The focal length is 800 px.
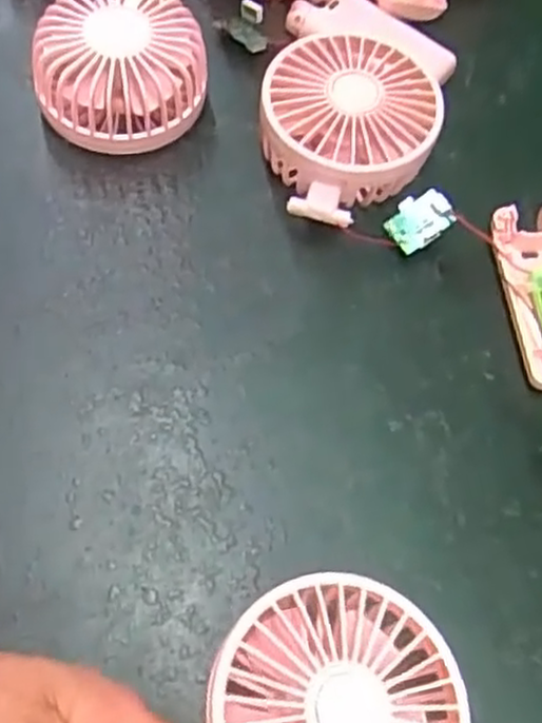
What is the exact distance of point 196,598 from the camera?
324 millimetres

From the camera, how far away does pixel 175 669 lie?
0.313m

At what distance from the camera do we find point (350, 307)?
0.383 m

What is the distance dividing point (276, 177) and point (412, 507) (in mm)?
178

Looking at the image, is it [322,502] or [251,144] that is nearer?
[322,502]

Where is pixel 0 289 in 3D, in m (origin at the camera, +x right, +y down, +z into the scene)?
(-0.129, -0.034, 0.374)

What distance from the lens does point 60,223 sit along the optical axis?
15.22 inches

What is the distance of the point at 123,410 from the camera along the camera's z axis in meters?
0.354

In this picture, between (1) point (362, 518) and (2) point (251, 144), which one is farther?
(2) point (251, 144)

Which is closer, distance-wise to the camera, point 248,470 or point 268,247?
point 248,470

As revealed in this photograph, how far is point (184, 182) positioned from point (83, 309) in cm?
8.5

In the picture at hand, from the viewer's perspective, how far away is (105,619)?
0.318m

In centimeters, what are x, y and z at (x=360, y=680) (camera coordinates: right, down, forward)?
(3.0, 10.7, 27.5)

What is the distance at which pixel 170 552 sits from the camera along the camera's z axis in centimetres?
33.1

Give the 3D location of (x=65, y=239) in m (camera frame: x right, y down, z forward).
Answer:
(-0.100, -0.059, 0.383)

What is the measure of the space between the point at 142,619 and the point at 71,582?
0.106 feet

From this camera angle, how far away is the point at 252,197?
402 mm

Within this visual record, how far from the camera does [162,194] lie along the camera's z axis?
1.306 feet

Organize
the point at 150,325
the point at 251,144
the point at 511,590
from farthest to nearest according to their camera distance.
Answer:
the point at 251,144, the point at 150,325, the point at 511,590

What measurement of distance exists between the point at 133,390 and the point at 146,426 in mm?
18

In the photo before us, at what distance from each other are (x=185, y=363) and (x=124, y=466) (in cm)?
5.5

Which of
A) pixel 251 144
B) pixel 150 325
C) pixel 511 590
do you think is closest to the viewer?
pixel 511 590

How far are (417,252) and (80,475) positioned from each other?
0.191m
